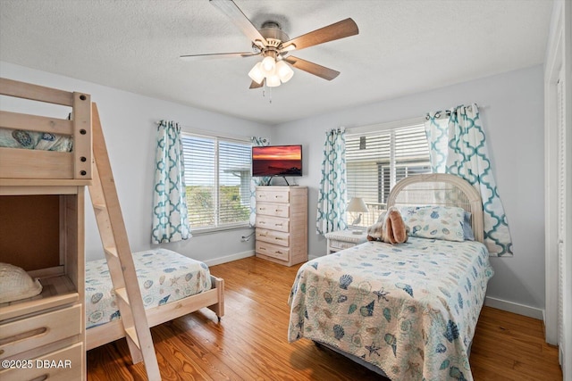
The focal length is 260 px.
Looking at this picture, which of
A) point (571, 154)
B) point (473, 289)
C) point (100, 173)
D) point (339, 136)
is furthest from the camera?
point (339, 136)

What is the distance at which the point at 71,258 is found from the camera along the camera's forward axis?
4.23ft

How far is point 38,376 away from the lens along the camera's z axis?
3.53 ft

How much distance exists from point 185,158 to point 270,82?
2428 millimetres

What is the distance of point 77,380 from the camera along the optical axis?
45.0 inches

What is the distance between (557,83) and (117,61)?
386 cm

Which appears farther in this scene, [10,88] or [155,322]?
[155,322]

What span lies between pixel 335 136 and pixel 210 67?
214 centimetres

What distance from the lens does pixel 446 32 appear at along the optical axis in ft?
6.65

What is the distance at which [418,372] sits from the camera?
1398 millimetres

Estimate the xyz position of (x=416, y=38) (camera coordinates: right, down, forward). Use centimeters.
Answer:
(105, -121, 211)

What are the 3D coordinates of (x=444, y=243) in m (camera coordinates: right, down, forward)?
(1.56, 0.52, 2.59)

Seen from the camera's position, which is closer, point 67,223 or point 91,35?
point 67,223

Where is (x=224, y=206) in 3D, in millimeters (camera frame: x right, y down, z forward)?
(-1048, 275, 4512)

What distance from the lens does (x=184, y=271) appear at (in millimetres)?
2408

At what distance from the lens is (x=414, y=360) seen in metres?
1.42

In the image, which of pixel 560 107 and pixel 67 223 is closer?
pixel 67 223

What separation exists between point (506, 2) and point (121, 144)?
386cm

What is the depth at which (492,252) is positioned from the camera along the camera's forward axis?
280 centimetres

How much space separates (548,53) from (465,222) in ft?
5.31

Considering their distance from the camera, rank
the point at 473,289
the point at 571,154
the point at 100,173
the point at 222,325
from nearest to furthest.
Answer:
the point at 571,154 < the point at 100,173 < the point at 473,289 < the point at 222,325

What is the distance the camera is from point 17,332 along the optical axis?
1.03m

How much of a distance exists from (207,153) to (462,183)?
11.6 feet
